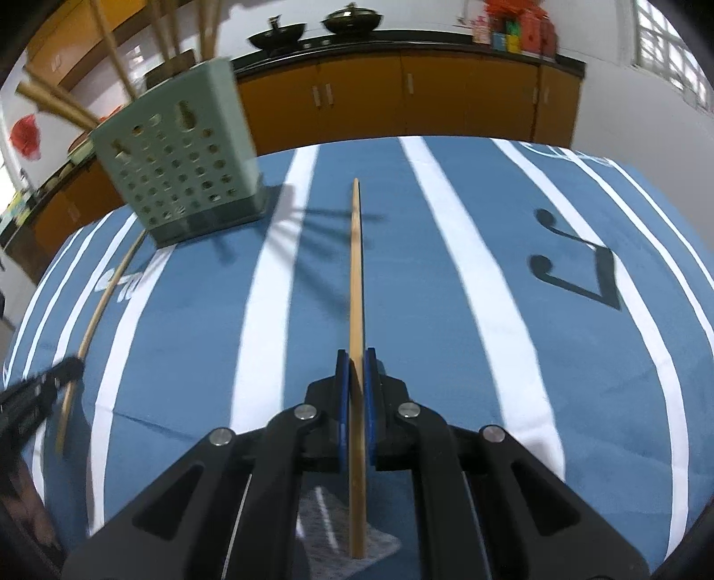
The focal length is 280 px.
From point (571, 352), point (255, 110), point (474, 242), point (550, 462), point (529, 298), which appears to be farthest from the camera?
point (255, 110)

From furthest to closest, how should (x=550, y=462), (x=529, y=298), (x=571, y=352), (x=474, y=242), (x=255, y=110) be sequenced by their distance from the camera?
(x=255, y=110) → (x=474, y=242) → (x=529, y=298) → (x=571, y=352) → (x=550, y=462)

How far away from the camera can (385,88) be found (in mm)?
1021

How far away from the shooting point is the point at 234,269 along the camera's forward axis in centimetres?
18.7

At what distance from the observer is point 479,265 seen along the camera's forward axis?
16.4 cm

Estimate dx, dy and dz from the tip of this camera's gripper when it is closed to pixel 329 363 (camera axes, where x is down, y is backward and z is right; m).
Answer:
(0.000, -0.005, -0.014)

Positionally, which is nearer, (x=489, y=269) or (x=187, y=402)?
(x=187, y=402)

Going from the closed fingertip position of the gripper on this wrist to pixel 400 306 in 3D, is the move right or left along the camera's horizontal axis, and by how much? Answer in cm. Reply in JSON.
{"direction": "right", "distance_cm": 2.3}

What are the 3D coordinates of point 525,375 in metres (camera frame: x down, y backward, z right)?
(0.043, -0.115, 0.085)

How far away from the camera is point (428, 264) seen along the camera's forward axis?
168 millimetres

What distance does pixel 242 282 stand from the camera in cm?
17.7

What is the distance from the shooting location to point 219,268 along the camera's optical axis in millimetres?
190

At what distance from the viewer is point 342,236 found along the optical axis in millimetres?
195

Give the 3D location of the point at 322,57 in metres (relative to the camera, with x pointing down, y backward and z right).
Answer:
(-1.031, -0.876, -0.147)

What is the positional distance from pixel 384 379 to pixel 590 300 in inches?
6.02

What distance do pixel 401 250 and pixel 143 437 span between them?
207 mm

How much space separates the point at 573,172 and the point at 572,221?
0.460ft

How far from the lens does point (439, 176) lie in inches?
9.48

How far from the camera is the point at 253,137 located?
1137 millimetres

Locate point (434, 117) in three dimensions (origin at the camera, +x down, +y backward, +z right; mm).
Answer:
(-876, -1142, 395)

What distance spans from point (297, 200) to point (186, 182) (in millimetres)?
103

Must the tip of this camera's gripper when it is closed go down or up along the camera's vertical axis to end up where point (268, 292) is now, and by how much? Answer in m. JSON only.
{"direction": "up", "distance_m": 0.036}

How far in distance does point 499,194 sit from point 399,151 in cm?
12.7

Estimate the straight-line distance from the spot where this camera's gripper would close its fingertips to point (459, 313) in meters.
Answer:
0.062

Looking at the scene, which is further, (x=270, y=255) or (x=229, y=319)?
(x=270, y=255)

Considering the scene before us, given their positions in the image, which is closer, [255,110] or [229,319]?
[229,319]

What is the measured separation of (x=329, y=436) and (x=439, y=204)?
0.638 feet
